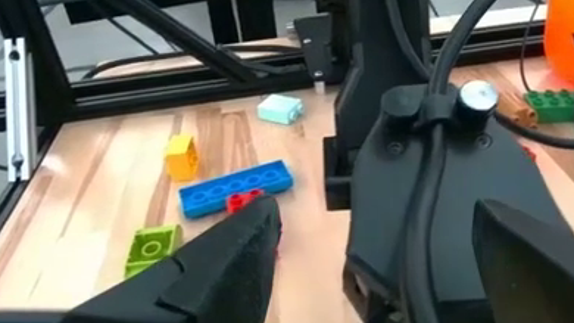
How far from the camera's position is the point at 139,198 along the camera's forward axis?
45.3 cm

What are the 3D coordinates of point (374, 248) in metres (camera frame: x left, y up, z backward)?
(-0.025, -0.024, -0.134)

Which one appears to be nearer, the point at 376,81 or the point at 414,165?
the point at 414,165

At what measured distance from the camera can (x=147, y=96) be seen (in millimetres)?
583

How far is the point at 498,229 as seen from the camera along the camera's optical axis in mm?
89

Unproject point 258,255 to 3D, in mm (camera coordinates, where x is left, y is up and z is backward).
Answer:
(5, -17, -89)

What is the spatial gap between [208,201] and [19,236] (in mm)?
161

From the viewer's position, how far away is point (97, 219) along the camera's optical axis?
17.17 inches

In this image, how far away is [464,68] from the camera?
1.916ft

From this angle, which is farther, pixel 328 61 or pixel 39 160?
pixel 328 61

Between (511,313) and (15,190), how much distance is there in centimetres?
49.9

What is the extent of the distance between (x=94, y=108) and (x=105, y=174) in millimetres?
130

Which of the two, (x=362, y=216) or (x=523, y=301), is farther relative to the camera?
(x=362, y=216)

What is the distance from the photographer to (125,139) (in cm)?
54.3

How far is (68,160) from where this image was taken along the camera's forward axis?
522mm

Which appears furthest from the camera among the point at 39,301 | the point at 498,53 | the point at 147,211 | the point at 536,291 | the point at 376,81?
the point at 498,53

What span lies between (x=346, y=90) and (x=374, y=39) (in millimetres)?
28

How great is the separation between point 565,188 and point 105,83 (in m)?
0.529

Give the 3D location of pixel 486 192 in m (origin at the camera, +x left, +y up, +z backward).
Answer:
(-0.059, -0.009, -0.138)

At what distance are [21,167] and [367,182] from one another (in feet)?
1.509

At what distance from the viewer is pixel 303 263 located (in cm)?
36.3

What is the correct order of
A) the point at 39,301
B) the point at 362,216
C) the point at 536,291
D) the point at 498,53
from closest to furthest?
the point at 536,291, the point at 362,216, the point at 39,301, the point at 498,53

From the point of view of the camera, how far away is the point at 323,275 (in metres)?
0.351
